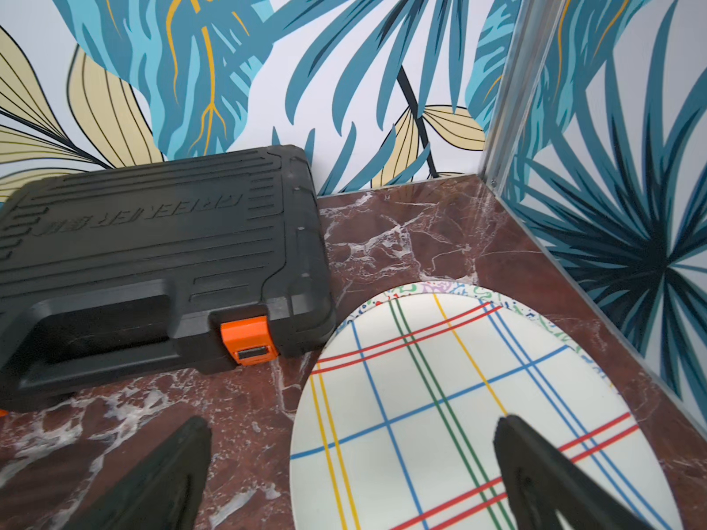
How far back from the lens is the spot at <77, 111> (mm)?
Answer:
359 mm.
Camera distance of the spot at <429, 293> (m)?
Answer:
0.315 m.
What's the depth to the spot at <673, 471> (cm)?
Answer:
22.2 cm.
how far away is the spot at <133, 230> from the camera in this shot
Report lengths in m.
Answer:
0.304 m.
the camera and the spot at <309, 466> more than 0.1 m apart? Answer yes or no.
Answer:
Yes.
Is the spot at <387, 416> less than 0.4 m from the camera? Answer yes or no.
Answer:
Yes.
